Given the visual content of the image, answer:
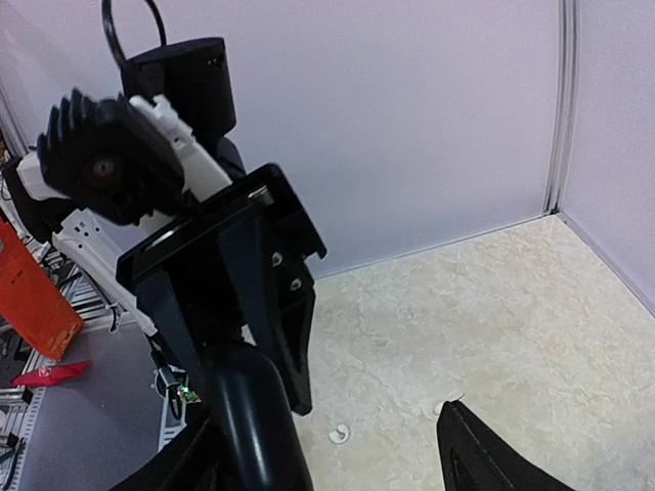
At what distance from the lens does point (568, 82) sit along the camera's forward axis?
0.52 meters

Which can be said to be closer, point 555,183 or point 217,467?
point 217,467

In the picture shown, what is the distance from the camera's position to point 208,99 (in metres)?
0.18

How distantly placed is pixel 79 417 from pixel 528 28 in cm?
107.8

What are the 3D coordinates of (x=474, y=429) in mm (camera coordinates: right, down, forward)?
(36, 46, 73)

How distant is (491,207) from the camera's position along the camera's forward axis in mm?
697

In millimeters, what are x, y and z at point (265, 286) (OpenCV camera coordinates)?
(-24, 16, 129)

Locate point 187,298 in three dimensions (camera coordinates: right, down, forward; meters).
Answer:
(-0.064, 0.024, 0.148)

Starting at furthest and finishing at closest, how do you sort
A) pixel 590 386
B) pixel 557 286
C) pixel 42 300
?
pixel 42 300, pixel 557 286, pixel 590 386

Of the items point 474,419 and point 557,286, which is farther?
point 557,286

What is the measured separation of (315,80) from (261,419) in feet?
1.69

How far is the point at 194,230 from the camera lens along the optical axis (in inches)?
5.85

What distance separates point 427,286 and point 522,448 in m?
0.32

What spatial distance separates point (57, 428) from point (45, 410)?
2.73 inches

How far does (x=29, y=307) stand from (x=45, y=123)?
1.214ft

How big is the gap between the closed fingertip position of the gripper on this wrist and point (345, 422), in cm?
38.2

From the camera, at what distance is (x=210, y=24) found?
418mm

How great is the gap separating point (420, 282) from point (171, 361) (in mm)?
425

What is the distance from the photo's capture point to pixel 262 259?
13.3 cm

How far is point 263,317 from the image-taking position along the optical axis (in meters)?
0.12

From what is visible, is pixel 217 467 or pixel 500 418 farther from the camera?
pixel 500 418

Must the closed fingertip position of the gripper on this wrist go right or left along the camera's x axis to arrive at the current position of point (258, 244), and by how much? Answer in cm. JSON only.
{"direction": "left", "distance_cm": 2.9}

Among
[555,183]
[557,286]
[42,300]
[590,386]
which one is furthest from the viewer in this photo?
[555,183]

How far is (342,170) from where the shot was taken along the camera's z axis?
599 millimetres

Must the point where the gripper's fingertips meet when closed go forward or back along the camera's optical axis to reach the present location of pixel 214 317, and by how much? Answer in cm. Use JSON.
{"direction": "forward", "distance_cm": 7.5}

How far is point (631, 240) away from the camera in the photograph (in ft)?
1.57

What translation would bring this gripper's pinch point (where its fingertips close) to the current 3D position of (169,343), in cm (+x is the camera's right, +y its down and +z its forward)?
(-6.6, -1.3, 3.5)
